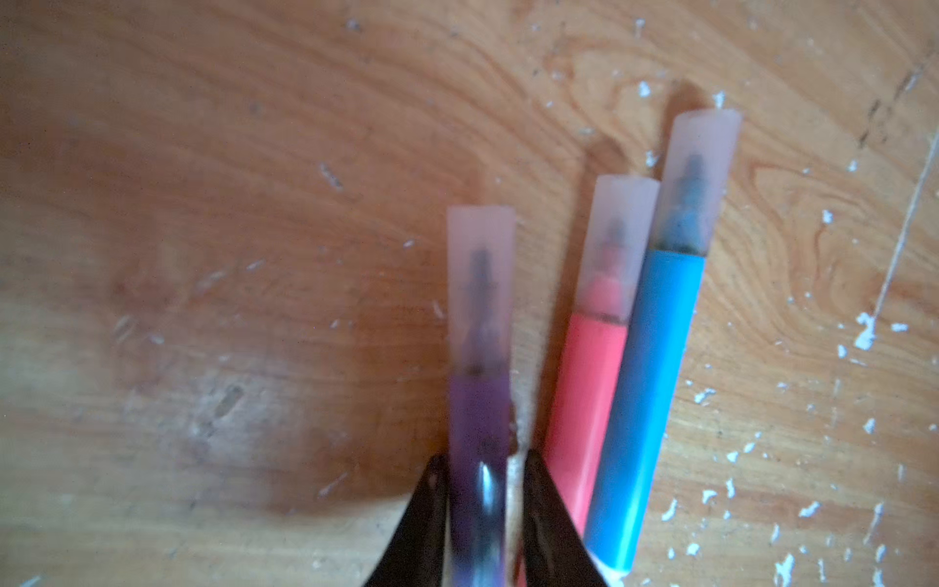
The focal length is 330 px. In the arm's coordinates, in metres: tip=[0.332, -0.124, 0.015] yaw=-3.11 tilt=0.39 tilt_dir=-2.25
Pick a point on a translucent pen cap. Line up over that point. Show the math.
Translucent pen cap: pixel (705, 131)
Spot straight below the gripper: (474, 472)
Offset right in the image ≈ 0.065 m
Offset up in the image ≈ 0.088 m
Image right, in the arm's axes = (cos(yaw), sin(yaw)) = (cos(-3.11), sin(-3.11)) = (-1.000, -0.032)
Image up, in the arm's axes = (-sin(yaw), cos(yaw)) = (0.032, -1.000)
Move = offset right · image right + offset up · image up = 0.065 · (-1.000, -0.032) + 0.088 · (0.032, -1.000) = (-0.062, -0.090) m
Target = tip + move = (0.332, -0.124) + (-0.062, -0.090) = (0.270, -0.214) m
Distance to move = √((-0.062)² + (-0.090)²) = 0.109 m
Lined up already (within 0.02 m)? 0.109 ≥ 0.02, so no
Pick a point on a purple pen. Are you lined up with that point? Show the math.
Purple pen: pixel (477, 410)
Spot straight below the gripper: (474, 472)
Offset right in the image ≈ 0.000 m
Offset up in the image ≈ 0.021 m
Image right, in the arm's axes = (cos(yaw), sin(yaw)) = (cos(-3.11), sin(-3.11)) = (-1.000, -0.032)
Image up, in the arm's axes = (-sin(yaw), cos(yaw)) = (0.032, -1.000)
Move = offset right · image right + offset up · image up = 0.000 · (-1.000, -0.032) + 0.021 · (0.032, -1.000) = (0.001, -0.021) m
Target = tip + move = (0.332, -0.124) + (0.001, -0.021) = (0.333, -0.145) m
Distance to move = √(0.001² + (-0.021)²) = 0.021 m
Lined up (within 0.02 m)? 0.021 ≥ 0.02, so no
